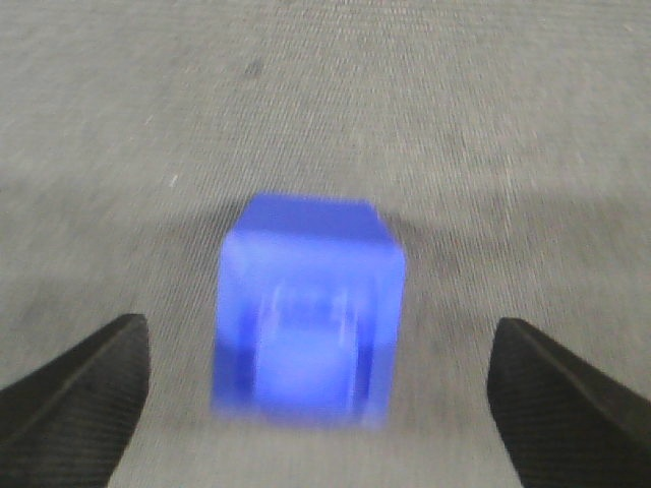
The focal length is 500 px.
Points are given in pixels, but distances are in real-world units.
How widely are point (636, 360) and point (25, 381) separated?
22.0 cm

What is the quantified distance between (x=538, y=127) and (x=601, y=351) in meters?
0.10

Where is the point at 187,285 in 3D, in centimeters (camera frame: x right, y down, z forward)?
(-5.5, 2.3, 20.2)

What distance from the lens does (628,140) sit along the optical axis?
192mm

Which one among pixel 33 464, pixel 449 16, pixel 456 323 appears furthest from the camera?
pixel 456 323

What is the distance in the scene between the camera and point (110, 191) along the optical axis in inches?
7.70

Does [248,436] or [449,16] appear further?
[248,436]

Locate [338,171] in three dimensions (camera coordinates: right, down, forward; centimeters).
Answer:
(0.5, -2.2, 19.4)

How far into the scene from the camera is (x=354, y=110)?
0.19 metres

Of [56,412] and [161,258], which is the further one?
[161,258]

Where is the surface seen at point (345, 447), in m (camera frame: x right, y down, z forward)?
(0.008, 0.094, 0.216)

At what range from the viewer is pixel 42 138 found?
0.19 metres

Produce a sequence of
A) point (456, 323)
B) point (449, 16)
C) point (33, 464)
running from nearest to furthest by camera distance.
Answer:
1. point (33, 464)
2. point (449, 16)
3. point (456, 323)

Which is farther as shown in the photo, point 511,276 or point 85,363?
point 511,276

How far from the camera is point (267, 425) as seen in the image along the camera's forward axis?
0.702 feet

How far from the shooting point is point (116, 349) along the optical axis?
10.0cm

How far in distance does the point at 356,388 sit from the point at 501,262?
0.10 metres

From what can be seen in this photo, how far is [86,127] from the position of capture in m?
0.19

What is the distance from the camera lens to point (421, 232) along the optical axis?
0.651 feet

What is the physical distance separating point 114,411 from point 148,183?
0.11m

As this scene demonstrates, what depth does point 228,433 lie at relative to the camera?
0.21 meters

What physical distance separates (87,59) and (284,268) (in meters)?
0.12

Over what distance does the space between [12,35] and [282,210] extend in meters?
0.12
